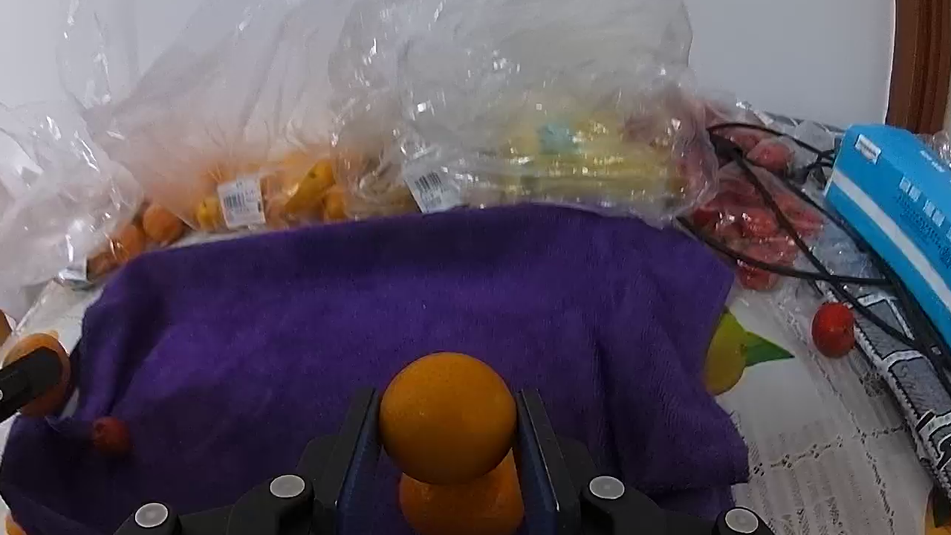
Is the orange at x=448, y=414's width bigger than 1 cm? yes
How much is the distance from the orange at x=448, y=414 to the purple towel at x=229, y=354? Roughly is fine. 19 cm
